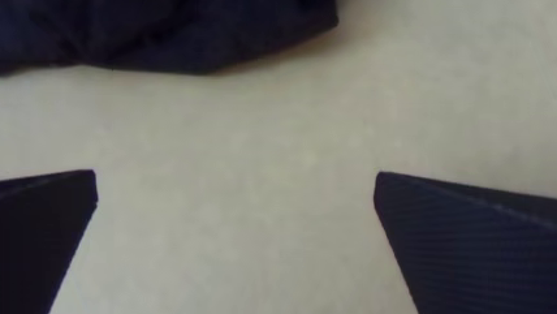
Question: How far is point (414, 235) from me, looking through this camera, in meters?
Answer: 0.095 m.

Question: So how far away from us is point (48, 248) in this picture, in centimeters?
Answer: 8.3 cm.

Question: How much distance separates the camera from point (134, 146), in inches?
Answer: 9.1 in.

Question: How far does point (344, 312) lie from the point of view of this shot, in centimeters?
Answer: 18.3 cm.

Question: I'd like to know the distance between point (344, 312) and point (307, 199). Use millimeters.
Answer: 53 mm.

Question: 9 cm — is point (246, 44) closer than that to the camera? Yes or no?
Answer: No.

